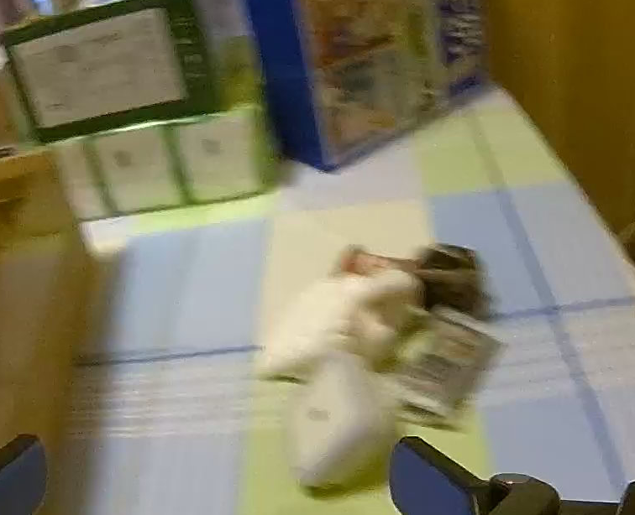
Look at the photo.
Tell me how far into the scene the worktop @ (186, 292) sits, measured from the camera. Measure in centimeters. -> 52.0 cm
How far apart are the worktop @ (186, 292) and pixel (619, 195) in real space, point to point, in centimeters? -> 73.8 cm
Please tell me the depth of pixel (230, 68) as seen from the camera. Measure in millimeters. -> 631 mm
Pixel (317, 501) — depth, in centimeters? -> 34.2 cm
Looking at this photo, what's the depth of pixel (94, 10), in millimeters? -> 518 mm
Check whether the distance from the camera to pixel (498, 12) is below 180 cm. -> Yes
